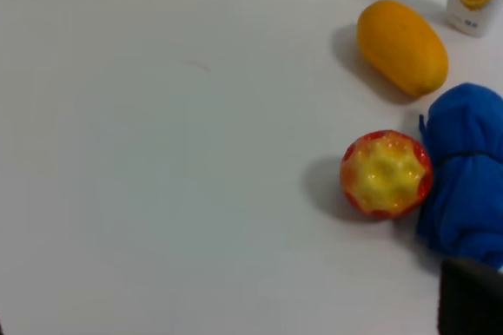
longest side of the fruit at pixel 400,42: 108 millimetres
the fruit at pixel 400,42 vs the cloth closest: the cloth
